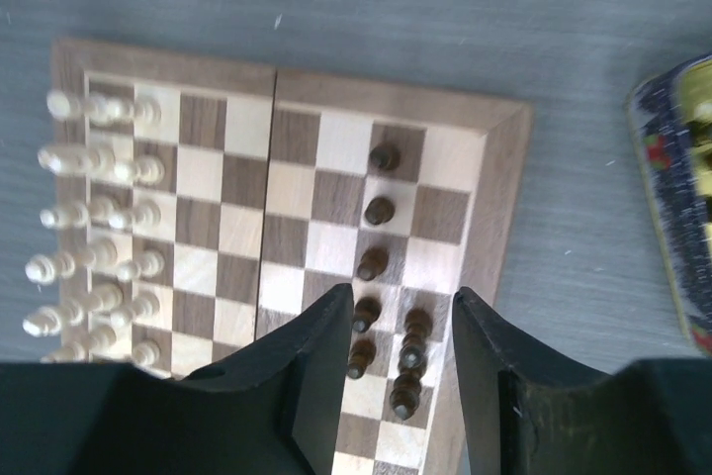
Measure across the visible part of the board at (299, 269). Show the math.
True span ≈ 28.4 cm
Edges: (60, 236), (494, 296)
Span in pixels = sqrt((494 - 60)^2 + (296 - 236)^2) = 438 px
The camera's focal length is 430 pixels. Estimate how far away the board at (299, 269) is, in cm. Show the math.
Depth = focal length * true span / span in pixels = 430 * 28.4 / 438 = 27.9 cm
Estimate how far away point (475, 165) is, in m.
0.235
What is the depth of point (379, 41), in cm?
25.2
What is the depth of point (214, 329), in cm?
27.8
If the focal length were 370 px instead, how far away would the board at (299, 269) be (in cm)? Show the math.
Depth = focal length * true span / span in pixels = 370 * 28.4 / 438 = 24.0 cm
